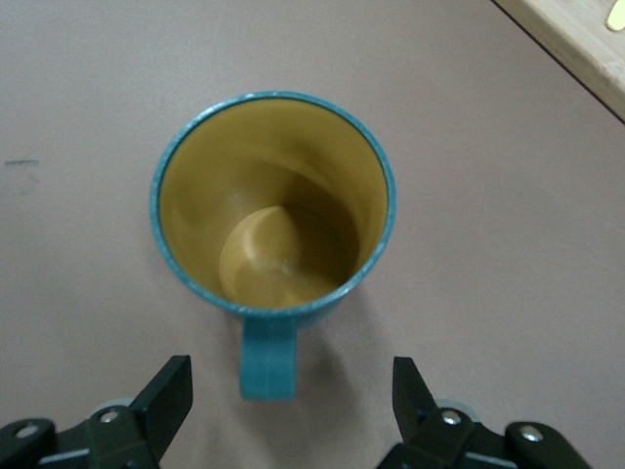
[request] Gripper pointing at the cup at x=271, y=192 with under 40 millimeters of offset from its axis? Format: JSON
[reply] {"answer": false}
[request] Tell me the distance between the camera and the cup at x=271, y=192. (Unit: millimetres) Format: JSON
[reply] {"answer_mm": 208}
